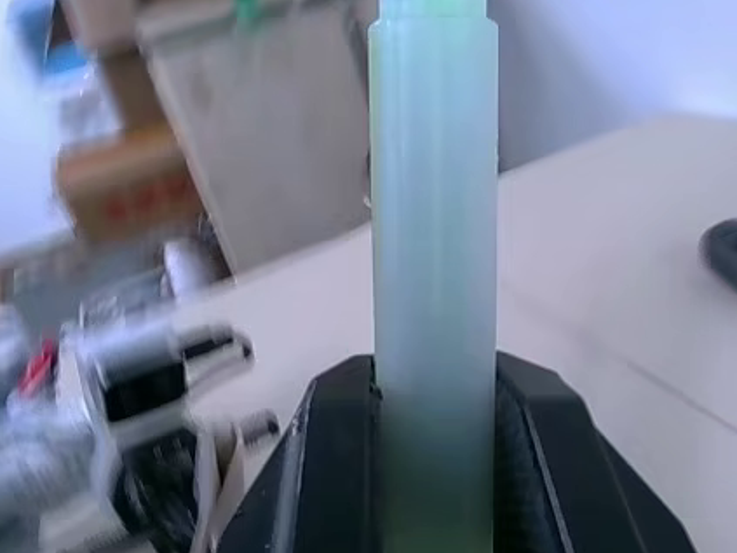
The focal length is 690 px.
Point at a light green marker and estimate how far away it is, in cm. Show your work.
Location: (432, 37)
Edges: (375, 354), (493, 351)
Apparent size = sqrt((493 - 375)^2 + (354 - 351)^2) = 118 px
Actual size ≈ 1.4 cm
Distance = focal length * actual size / apparent size = 690 * 1.4 / 118 = 8.2 cm
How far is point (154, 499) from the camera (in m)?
0.348
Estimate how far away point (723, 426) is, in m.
0.398
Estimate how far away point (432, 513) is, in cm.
8.3
